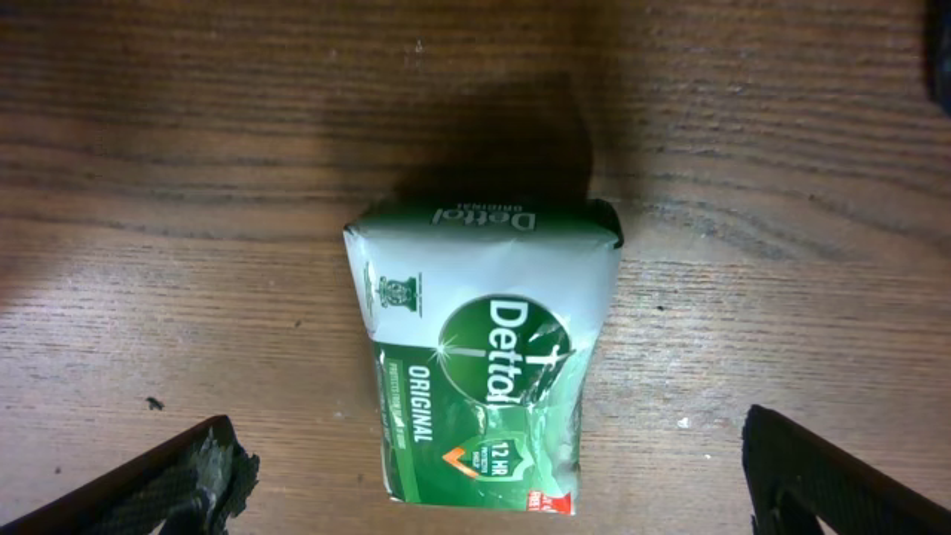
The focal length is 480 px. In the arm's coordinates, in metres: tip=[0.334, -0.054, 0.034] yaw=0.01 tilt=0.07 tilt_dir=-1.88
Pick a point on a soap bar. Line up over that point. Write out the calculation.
Soap bar: at (486, 277)
Where the gripper would land: (471, 399)
Gap right in the picture: about 0.002 m
Gap up in the picture: about 0.029 m
Picture right, in the arm's axes = (cos(yaw), sin(yaw)) = (cos(0.01), sin(0.01)) = (1.000, 0.010)
Picture up, in the arm's axes = (-sin(yaw), cos(yaw)) = (-0.010, 1.000)
Move = gap right * picture right + gap up * picture up = 0.002 * (1.000, 0.010) + 0.029 * (-0.010, 1.000) = (0.002, 0.029) m
Goal = tip + move = (0.334, -0.054) + (0.002, 0.029) = (0.336, -0.025) m
Distance to move = sqrt(0.002^2 + 0.029^2) = 0.029 m
Lined up already (within 0.02 m)? 0.029 >= 0.02, so no
